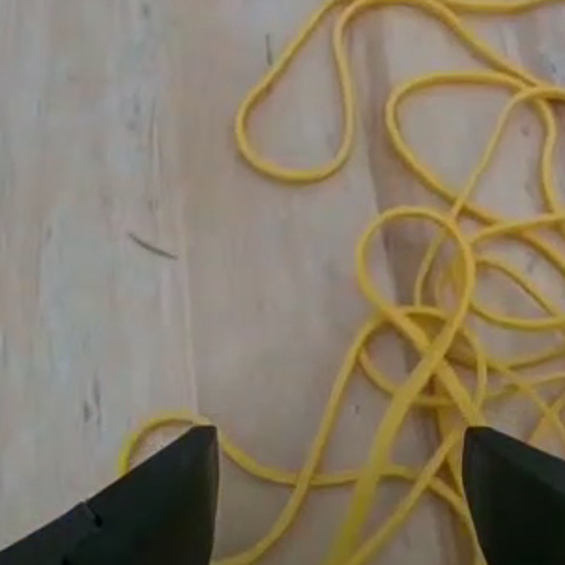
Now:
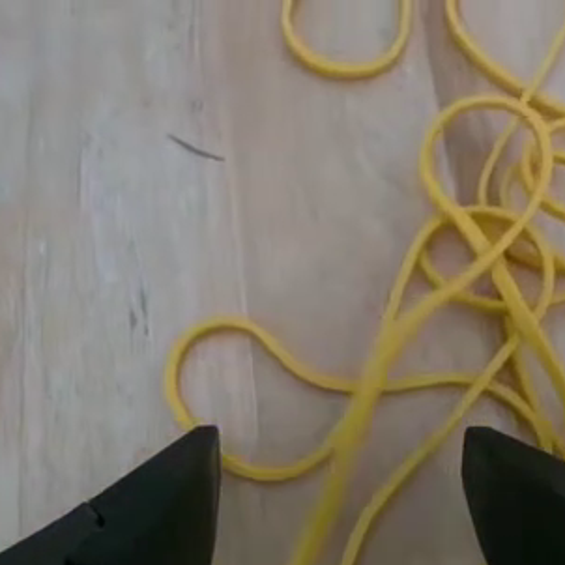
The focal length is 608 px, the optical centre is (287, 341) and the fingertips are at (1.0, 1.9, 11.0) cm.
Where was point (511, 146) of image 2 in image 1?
[443, 251]
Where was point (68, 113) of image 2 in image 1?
[30, 208]
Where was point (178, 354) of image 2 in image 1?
[130, 447]
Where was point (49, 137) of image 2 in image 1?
[12, 232]
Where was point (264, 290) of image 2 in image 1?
[214, 385]
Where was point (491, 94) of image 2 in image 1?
[425, 202]
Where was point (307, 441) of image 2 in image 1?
[256, 532]
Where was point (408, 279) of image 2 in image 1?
[349, 375]
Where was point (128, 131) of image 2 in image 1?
[87, 228]
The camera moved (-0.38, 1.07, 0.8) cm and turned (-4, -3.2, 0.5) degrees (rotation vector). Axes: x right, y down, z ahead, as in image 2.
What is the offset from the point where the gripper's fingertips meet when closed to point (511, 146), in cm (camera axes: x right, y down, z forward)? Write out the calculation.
Match in image 1: (443, 251)
Lens distortion: small
With the camera's turn undone = (443, 251) rotated by (4, 3.2, -0.5) degrees = (481, 204)
Shift in y = 204 - 146 = 58 px
Pixels from centre = 204 - 341 = -137 px
Depth = (focal length * move down - pixels from centre * move ahead) / shift = (608 * 1.07 - (-137) * 0.8) / 58 = (650.56 - (-109.6)) / 58 = 760.16 / 58 = 13.1 cm
Right of the camera = (x - centre x) * depth / focal length = (511 - 287) * 13.1 / 608 = 4.8 cm
Down from the camera = (y - centre y) * depth / focal length = (146 - 341) * 13.1 / 608 = -4.2 cm
Offset = (right, down, depth) - fingertips = (4.8, -4.2, 13.1) - (1.0, 1.9, 11.0) = (3.8, -6.1, 2.1) cm
Would closing now pinch that exact spot? no
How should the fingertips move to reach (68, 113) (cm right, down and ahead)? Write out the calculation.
Match in image 1: (30, 208)
Lens distortion: small
With the camera's turn undone = (30, 208) rotated by (4, 3.2, -0.5) degrees = (64, 168)
Shift in y = 168 - 113 = 55 px
Pixels from centre = 168 - 341 = -173 px
Depth = (focal length * move down - pixels from centre * move ahead) / shift = (608 * 1.07 - (-173) * 0.8) / 55 = (650.56 - (-138.4)) / 55 = 788.96 / 55 = 14.3 cm
Right of the camera = (x - centre x) * depth / focal length = (68 - 287) * 14.3 / 608 = -5.2 cm
Down from the camera = (y - centre y) * depth / focal length = (113 - 341) * 14.3 / 608 = -5.4 cm
Offset = (right, down, depth) - fingertips = (-5.2, -5.4, 14.3) - (1.0, 1.9, 11.0) = (-6.2, -7.3, 3.3) cm
Would closing now pinch that exact spot? no
